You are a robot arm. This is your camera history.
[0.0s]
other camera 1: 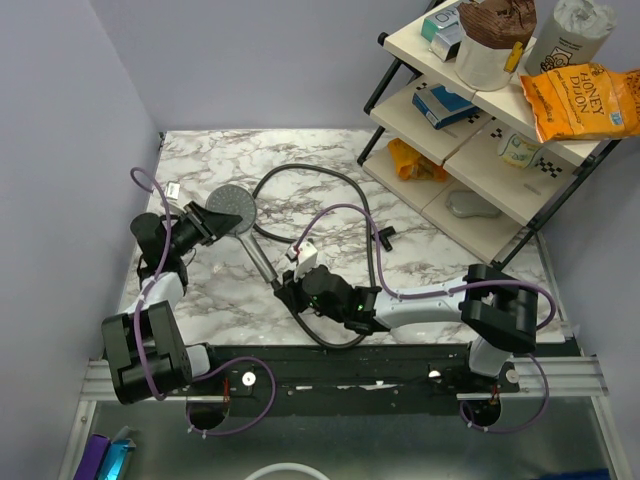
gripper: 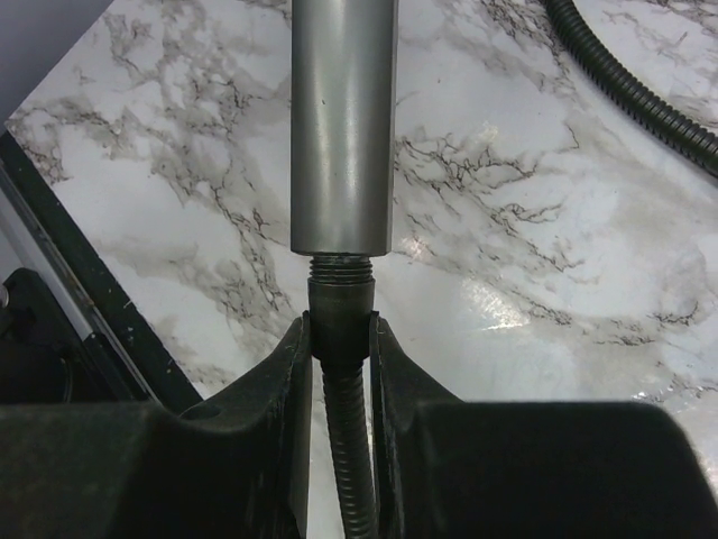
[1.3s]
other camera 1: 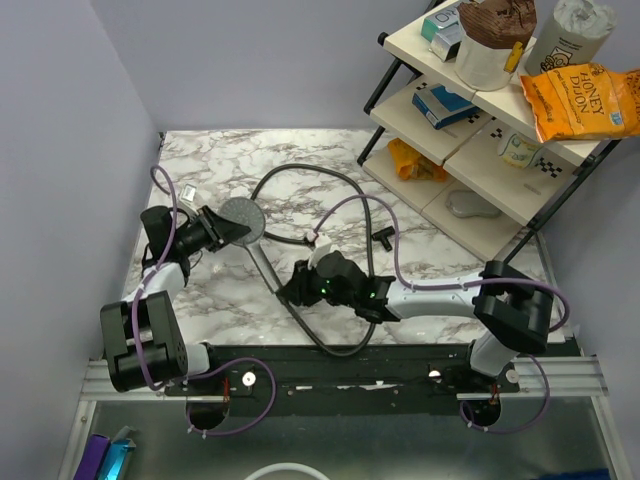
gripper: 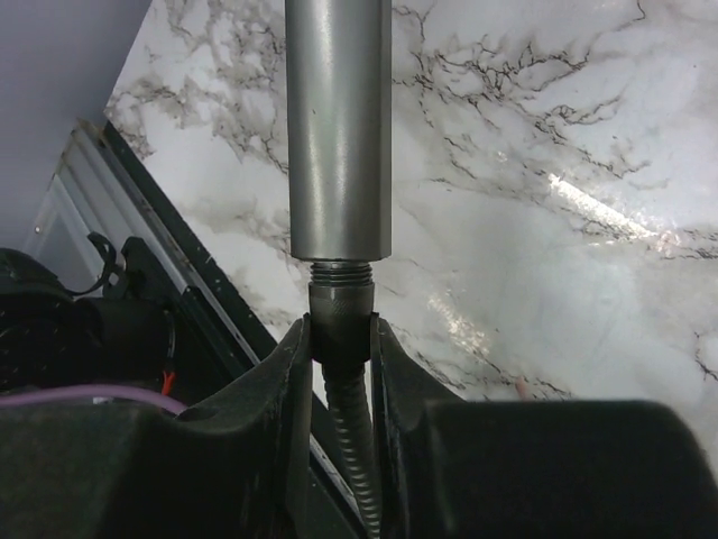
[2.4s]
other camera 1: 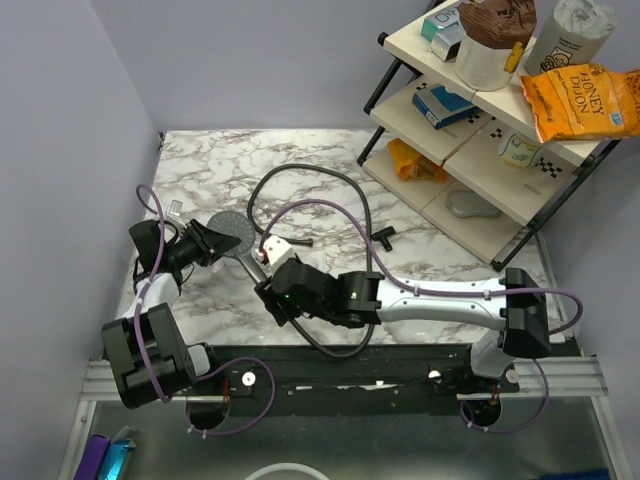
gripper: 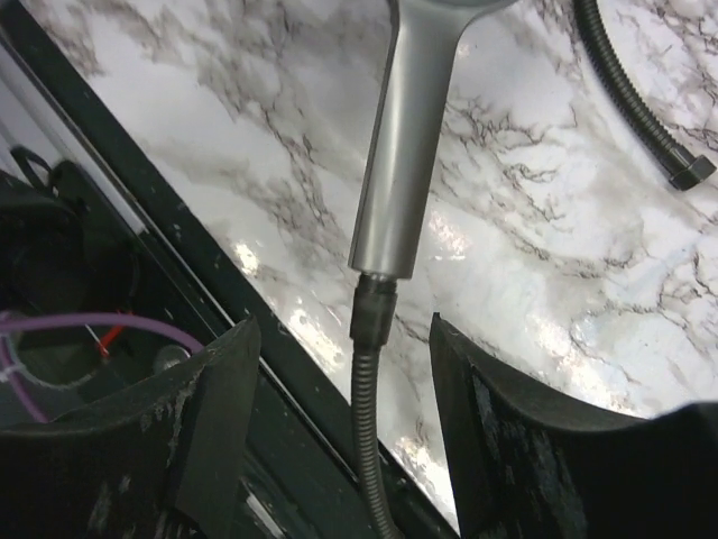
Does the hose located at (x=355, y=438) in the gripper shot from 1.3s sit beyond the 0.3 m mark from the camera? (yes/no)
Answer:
no
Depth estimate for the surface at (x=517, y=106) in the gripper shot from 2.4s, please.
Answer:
~0.313 m
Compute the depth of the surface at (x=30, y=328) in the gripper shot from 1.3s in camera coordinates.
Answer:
~0.240 m
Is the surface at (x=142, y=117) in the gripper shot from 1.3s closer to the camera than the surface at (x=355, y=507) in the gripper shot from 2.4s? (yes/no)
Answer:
no
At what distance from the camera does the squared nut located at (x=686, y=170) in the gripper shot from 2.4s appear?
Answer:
~0.277 m
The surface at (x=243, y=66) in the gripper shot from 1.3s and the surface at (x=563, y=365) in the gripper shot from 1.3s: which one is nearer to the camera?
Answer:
the surface at (x=563, y=365) in the gripper shot from 1.3s
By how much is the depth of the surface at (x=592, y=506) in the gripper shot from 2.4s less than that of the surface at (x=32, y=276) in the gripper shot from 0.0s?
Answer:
0.275 m
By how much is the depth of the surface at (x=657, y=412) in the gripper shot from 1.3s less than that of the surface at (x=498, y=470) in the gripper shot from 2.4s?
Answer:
0.040 m
